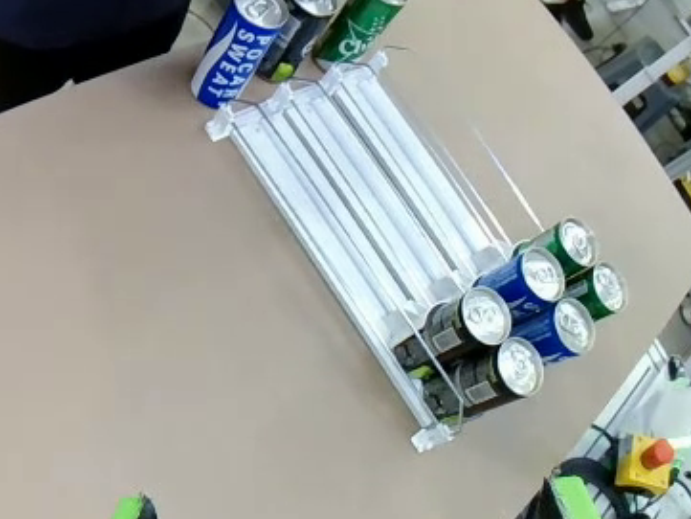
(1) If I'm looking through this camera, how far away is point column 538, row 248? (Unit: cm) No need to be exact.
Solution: 62 centimeters.
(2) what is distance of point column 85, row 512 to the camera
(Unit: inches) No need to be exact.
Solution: 19 inches.
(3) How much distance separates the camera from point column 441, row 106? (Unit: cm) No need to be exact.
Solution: 85 centimeters.
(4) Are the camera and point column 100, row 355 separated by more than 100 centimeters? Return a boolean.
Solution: False
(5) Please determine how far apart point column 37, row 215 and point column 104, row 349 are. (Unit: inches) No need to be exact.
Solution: 5 inches.
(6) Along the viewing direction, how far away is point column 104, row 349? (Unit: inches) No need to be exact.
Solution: 21 inches.
